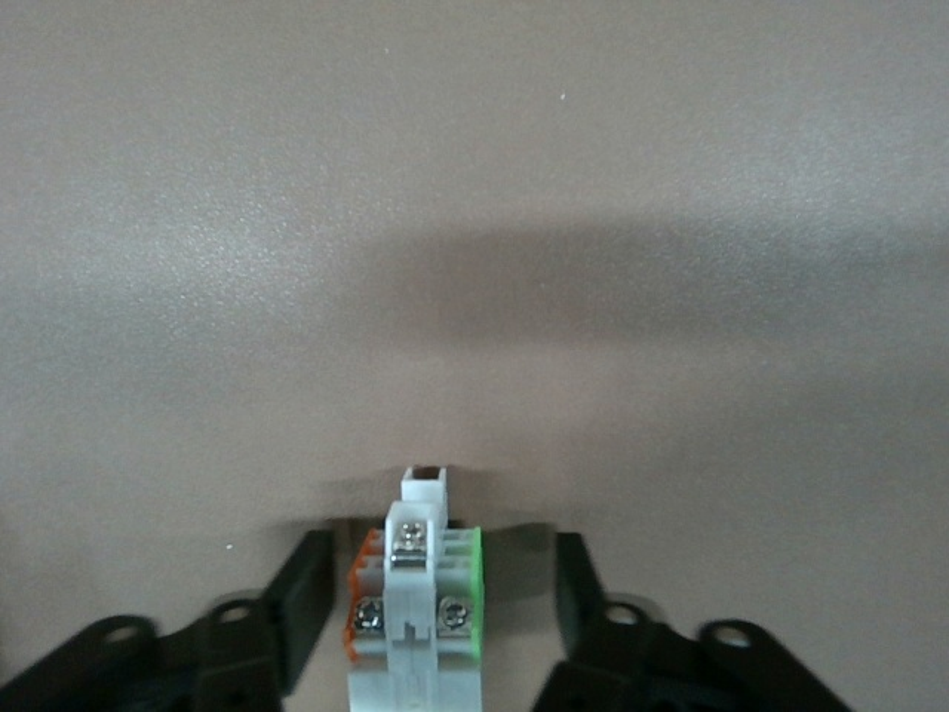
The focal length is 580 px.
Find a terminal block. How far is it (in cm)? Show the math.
Location: (417, 574)
Edge pixels: (350, 589), (482, 589)
Span in the image = 482 - 350 = 132 px
Physical span ≈ 3.0 cm
Distance from the camera = focal length × physical span / span in the image = 580 × 3.0 / 132 = 13.2 cm
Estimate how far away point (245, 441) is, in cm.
15.3
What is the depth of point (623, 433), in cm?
15.5
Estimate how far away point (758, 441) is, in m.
0.157
